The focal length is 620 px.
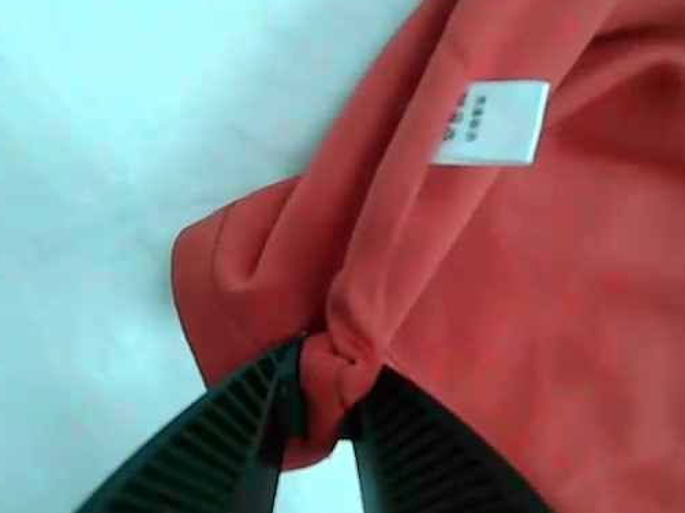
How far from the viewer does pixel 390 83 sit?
131 millimetres

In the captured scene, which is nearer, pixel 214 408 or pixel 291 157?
pixel 214 408

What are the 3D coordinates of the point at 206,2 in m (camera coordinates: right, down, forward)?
(-0.029, -0.054, 0.132)

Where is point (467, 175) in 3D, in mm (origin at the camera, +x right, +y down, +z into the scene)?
(26, -17, 131)

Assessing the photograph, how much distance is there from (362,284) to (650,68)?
0.264ft

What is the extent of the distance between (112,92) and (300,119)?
0.04 m

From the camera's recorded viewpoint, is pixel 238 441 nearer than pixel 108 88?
Yes

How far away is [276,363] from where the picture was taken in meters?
0.12

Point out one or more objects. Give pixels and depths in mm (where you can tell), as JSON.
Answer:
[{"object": "small white sewn label", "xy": [491, 123], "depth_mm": 127}, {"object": "red fabric shirt", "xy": [573, 287]}]

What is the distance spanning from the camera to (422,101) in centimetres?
12.5

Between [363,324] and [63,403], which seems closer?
[363,324]

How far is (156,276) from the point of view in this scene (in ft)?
0.52

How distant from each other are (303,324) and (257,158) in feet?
0.14

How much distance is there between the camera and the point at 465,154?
0.13 meters

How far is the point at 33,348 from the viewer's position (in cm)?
16.8

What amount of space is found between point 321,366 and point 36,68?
3.56 inches

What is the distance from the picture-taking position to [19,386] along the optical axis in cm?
17.3

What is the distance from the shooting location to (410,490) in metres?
0.09
